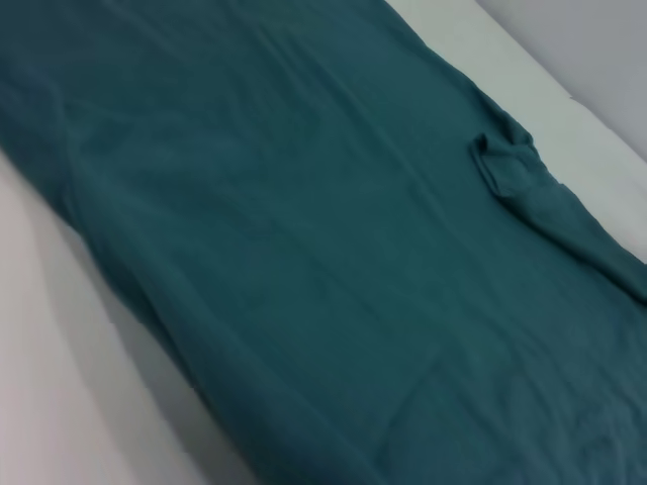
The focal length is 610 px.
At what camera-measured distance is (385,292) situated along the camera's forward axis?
1.068ft

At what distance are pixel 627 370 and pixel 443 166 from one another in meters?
0.191

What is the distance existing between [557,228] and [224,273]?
31.7cm

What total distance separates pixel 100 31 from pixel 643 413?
0.395m

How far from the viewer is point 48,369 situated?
21.3cm

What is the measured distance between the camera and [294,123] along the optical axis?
0.400 m

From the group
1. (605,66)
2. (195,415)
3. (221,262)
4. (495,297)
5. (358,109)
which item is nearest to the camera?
(195,415)

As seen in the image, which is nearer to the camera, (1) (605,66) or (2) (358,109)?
(2) (358,109)

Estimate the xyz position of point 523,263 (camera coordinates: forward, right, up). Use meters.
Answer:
(0.435, 0.145, -0.012)

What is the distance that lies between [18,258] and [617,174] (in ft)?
2.280

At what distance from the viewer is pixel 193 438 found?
0.225 m

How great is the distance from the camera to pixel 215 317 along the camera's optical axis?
0.810ft

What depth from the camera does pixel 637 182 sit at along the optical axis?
2.497ft

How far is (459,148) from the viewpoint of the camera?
0.515 metres

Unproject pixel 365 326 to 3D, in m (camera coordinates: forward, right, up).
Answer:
(0.297, 0.023, -0.039)

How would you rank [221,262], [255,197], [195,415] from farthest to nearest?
[255,197]
[221,262]
[195,415]

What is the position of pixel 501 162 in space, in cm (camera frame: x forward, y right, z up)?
(52.5, 15.7, 7.2)

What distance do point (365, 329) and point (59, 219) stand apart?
0.475 feet

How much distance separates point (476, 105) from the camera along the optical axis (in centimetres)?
60.7

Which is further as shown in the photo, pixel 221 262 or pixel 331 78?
pixel 331 78

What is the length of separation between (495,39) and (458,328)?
27.11 inches

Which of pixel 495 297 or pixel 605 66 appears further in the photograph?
pixel 605 66

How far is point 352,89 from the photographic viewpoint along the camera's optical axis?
1.594 feet
